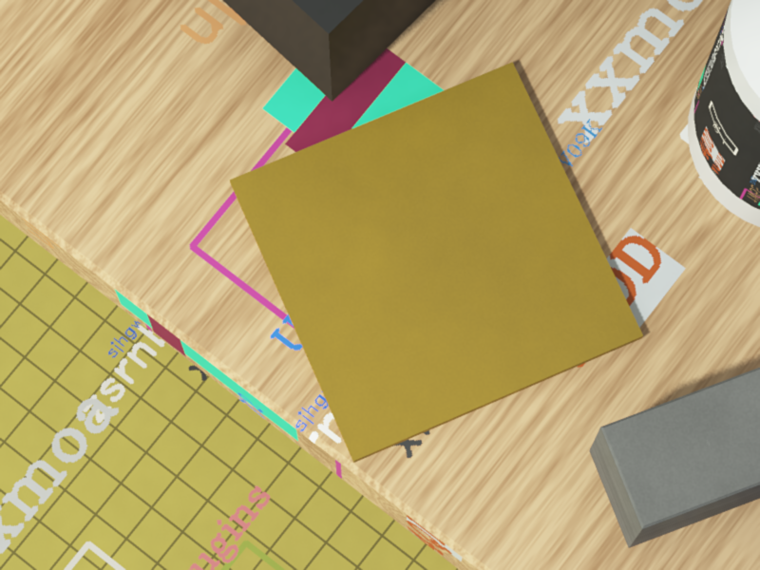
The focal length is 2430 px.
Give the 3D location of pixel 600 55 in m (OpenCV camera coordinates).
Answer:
(0.065, -0.068, 0.719)

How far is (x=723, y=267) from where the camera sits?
70.3 cm

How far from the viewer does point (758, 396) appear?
2.152 ft

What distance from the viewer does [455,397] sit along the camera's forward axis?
0.690m

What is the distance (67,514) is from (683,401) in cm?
69.7

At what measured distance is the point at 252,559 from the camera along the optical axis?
1.294m

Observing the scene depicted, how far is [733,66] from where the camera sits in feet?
2.069

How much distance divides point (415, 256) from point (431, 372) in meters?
0.035

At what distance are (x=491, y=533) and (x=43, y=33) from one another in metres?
0.199

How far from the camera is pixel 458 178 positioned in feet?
2.316

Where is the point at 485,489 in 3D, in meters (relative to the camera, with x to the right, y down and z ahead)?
(0.030, 0.058, 0.687)

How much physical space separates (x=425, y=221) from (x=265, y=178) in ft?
0.158

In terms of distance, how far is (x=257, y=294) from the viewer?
701 millimetres

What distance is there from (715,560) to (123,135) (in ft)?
0.692

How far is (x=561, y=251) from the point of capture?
2.299 feet

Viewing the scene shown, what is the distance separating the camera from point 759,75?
62.0cm

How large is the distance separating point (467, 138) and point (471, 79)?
0.060ft

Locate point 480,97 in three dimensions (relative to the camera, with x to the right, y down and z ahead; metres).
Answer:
(0.029, -0.055, 0.712)
